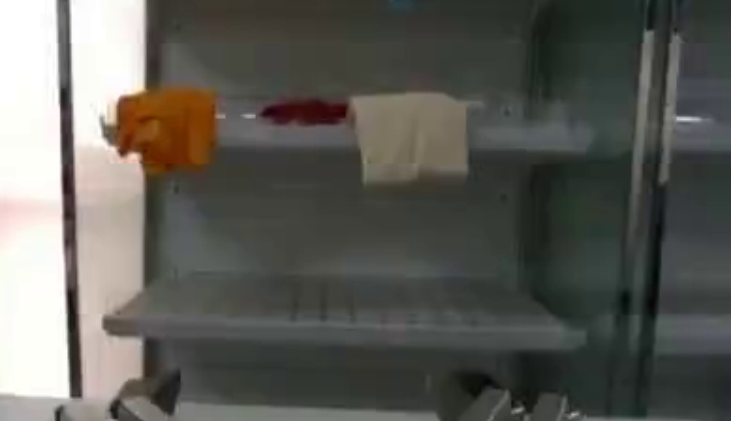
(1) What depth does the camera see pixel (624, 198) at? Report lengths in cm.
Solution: 107.7
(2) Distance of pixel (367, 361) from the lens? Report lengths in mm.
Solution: 1514
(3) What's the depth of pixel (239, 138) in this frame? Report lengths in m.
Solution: 1.146
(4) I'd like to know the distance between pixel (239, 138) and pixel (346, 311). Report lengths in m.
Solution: 0.398
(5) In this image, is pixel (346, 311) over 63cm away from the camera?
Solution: yep
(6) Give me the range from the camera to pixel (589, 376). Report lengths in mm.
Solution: 1233
